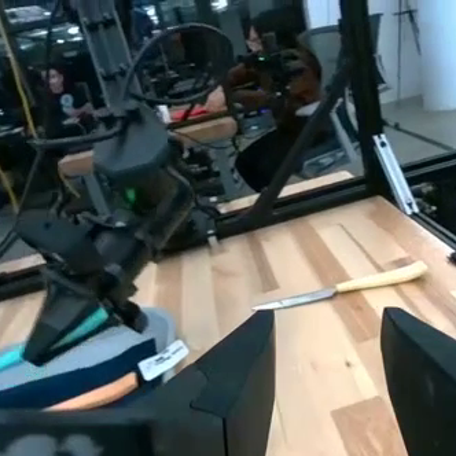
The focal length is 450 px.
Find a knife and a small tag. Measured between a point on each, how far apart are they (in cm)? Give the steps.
Knife: at (393, 276), depth: about 54.2 cm
Small tag: at (165, 361), depth: about 45.1 cm
Gap in the image plane: about 26.5 cm
Depth gap = 54.2 - 45.1 = 9.1 cm
Total distance = sqrt(gap in the image plane^2 + depth gap^2) = sqrt(26.5^2 + 9.1^2) = 28.0 cm
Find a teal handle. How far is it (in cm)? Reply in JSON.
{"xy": [8, 359], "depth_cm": 52.2}
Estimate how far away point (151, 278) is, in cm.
69.7
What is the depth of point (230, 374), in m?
0.071
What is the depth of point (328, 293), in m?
0.549
